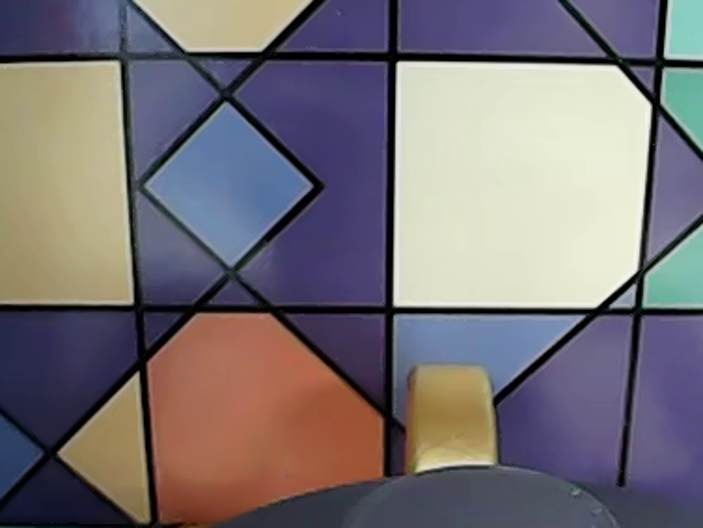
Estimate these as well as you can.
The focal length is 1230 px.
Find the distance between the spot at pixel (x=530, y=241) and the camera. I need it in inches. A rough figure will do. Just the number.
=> 10
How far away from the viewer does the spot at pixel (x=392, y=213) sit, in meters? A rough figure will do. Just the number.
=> 0.26
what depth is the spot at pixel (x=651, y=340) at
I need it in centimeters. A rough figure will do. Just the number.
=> 27
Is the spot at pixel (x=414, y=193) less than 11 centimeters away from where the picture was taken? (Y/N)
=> N
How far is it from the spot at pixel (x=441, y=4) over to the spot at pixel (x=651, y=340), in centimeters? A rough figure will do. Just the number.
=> 9
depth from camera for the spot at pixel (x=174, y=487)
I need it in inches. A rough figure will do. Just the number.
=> 11
